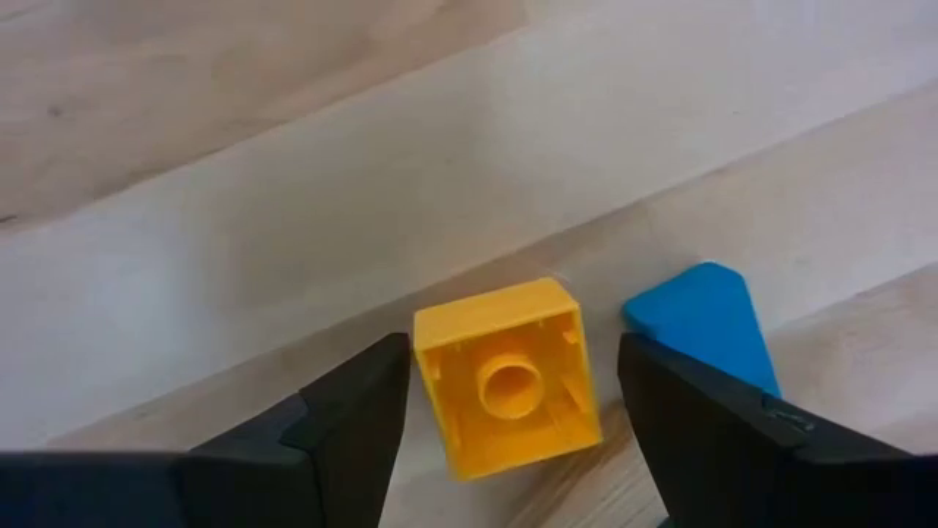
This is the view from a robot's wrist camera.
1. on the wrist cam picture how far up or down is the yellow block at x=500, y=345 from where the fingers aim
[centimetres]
up 0.8 centimeters
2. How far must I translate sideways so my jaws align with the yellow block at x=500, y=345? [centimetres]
left 0.5 centimeters
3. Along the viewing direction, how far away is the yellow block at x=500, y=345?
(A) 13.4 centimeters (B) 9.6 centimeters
B
